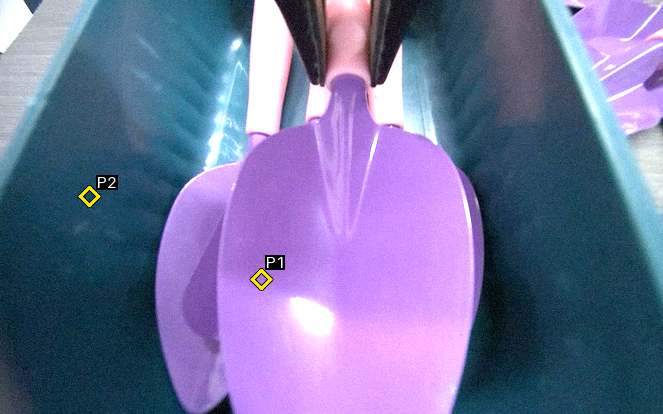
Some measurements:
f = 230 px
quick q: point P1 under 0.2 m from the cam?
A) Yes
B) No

A) Yes

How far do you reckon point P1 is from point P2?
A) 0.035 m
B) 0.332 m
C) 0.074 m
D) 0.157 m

C) 0.074 m

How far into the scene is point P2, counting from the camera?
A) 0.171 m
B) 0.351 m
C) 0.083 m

C) 0.083 m

